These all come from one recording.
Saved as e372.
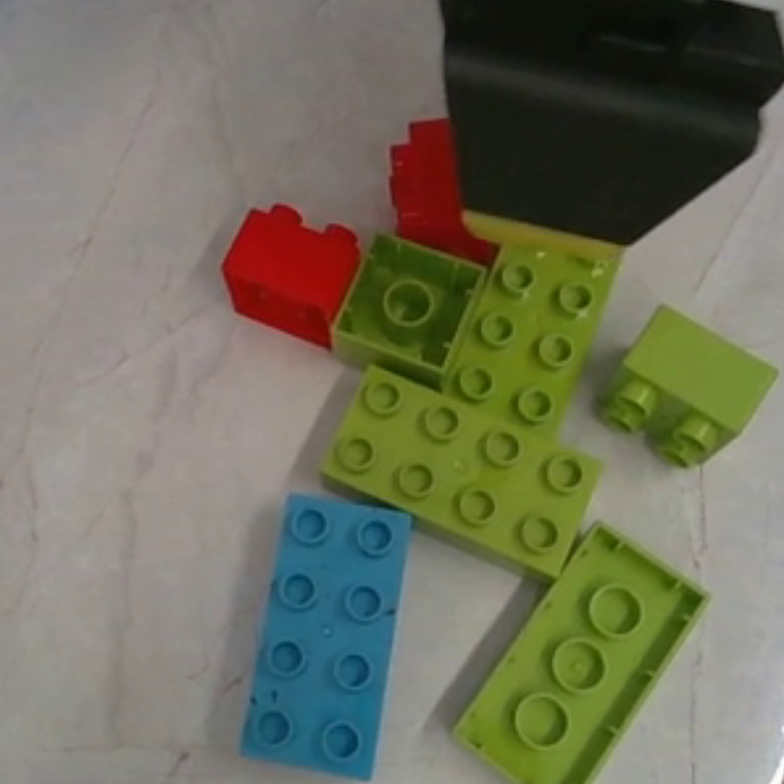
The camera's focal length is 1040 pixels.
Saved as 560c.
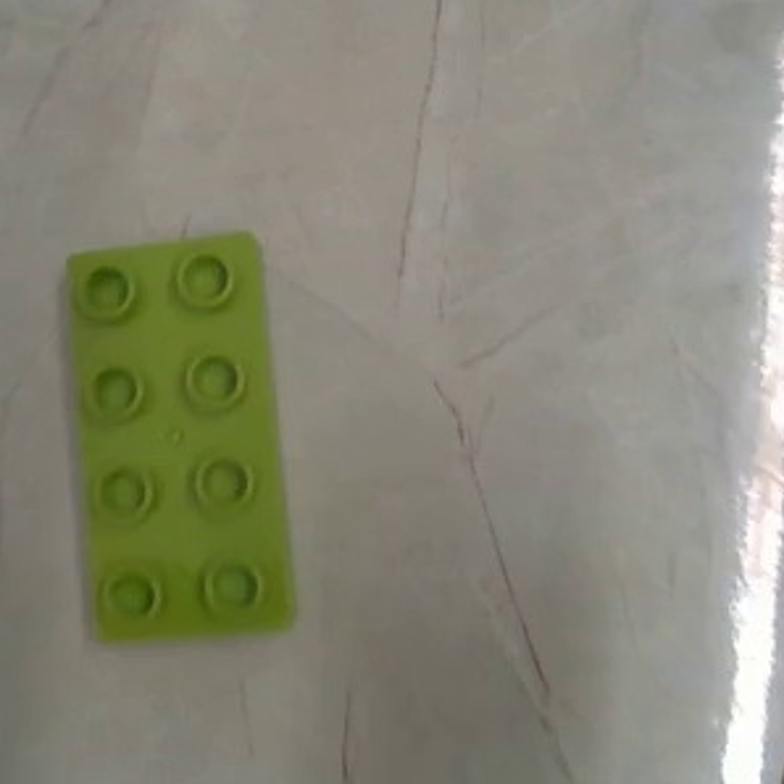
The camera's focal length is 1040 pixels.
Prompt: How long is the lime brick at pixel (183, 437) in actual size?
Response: around 6.2 cm

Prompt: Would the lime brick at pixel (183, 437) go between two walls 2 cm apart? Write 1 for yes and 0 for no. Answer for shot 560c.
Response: 0

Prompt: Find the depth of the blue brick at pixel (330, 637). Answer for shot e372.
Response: around 24.7 cm

